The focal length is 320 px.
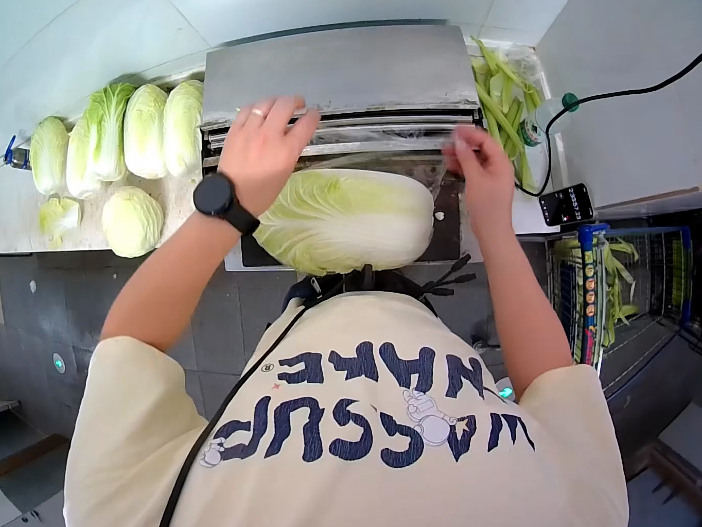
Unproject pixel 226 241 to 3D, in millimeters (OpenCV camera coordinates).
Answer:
(-133, -23, 322)

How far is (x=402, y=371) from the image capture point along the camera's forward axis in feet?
0.890

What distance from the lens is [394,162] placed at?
467mm

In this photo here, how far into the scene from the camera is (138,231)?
0.608 metres

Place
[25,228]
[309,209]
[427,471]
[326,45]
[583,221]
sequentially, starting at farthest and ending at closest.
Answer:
1. [25,228]
2. [583,221]
3. [326,45]
4. [309,209]
5. [427,471]

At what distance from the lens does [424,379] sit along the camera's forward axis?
0.268 metres

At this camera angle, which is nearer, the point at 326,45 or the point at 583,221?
the point at 326,45

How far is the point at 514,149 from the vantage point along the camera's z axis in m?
0.576

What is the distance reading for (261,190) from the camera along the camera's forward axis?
0.993ft

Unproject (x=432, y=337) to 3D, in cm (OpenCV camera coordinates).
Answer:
(8.7, 7.8, 31.9)

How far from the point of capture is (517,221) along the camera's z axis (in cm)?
64.1

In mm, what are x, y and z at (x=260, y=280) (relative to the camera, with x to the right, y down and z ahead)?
(-437, 85, 1497)

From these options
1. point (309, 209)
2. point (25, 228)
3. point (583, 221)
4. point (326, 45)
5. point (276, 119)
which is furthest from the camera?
point (25, 228)

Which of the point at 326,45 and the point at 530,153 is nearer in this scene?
the point at 326,45

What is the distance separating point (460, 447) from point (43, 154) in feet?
3.793

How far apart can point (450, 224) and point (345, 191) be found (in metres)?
0.233

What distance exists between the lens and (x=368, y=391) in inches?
9.72

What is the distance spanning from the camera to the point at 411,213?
1.354 feet

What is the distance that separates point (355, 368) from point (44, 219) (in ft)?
3.850

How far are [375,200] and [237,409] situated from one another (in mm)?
288

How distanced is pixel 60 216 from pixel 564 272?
166.5 centimetres

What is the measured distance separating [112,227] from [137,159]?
0.176 meters

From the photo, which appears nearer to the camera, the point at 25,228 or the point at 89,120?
the point at 89,120
